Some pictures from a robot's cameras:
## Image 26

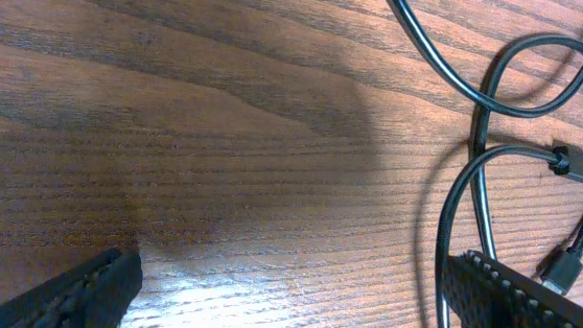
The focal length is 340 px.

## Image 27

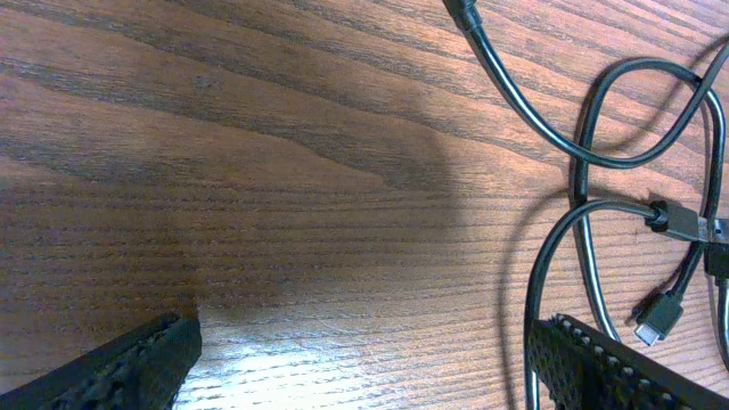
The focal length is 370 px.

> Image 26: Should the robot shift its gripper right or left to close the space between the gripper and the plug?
right
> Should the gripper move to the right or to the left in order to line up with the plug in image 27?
right
